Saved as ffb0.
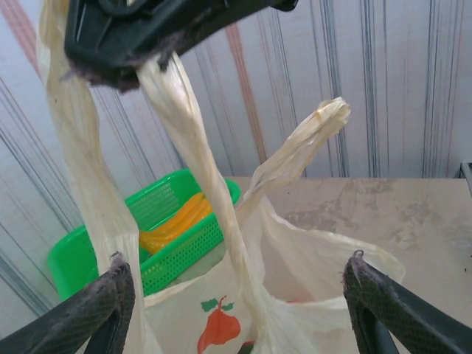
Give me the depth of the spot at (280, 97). About 73.5 cm from the camera.
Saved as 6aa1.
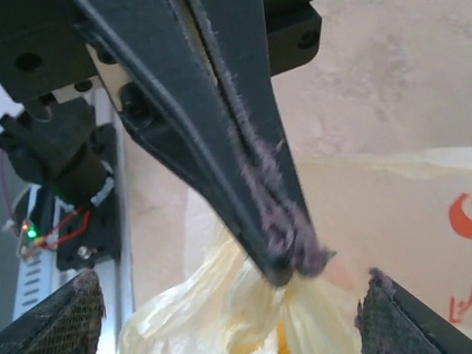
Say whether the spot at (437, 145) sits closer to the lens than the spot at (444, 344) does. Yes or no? No
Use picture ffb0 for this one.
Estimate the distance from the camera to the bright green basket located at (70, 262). 59.2 cm from the camera.
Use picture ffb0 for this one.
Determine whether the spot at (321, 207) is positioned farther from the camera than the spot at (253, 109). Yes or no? No
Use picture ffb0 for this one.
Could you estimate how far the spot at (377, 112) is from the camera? Its depth is about 65.0 cm.
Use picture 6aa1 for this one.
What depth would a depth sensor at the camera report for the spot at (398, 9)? Roughly 57.6 cm.
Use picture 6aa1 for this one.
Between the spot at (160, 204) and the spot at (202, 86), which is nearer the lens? The spot at (202, 86) is closer to the camera.
